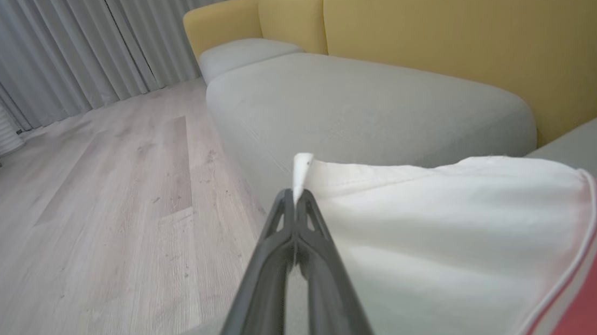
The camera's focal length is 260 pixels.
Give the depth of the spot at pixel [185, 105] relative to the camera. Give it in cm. 221
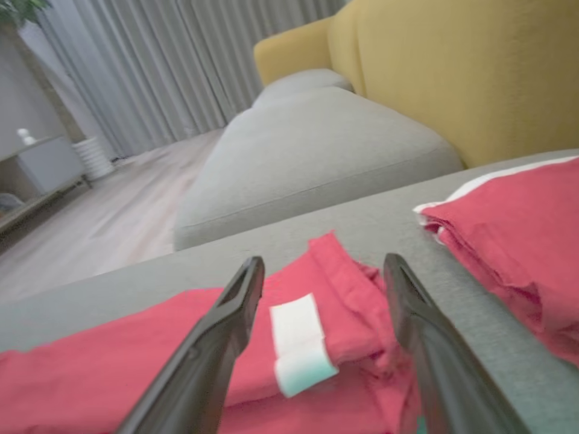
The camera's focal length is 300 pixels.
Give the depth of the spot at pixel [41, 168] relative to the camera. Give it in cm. 236
